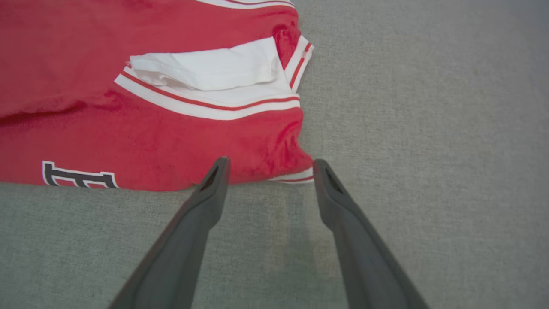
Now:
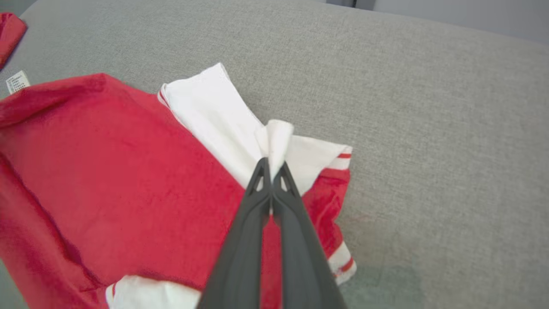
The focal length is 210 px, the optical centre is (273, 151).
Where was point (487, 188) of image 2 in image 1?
[381, 72]
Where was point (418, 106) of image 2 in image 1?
[322, 28]
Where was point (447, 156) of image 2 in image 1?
[349, 57]
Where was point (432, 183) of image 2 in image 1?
[343, 76]
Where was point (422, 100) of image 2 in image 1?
[323, 24]
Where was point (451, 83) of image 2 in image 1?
[342, 11]
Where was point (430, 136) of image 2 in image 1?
[334, 46]
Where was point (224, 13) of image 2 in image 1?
out of view
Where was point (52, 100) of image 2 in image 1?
out of view
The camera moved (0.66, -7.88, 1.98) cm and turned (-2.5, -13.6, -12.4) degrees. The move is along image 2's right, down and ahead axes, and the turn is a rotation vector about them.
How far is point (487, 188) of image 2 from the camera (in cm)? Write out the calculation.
Same point in image 1: (381, 72)
Lens distortion: too large to triangulate
Depth ≈ 14.0 cm
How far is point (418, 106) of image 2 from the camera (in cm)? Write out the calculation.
Same point in image 1: (322, 28)
Lens distortion: small
With the camera's turn undone = (322, 28) rotated by (2.5, 13.6, 12.4) degrees = (412, 22)
Shift in y = 22 − 106 = -84 px
Pixels from centre = 22 − 151 = -129 px
Depth = (focal length × move down − pixels from centre × move ahead) / shift = (210 × (-7.88) − (-129) × 1.98) / (-84) = (-1654.8 − (-255.42)) / (-84) = -1399.38 / (-84) = 16.7 cm
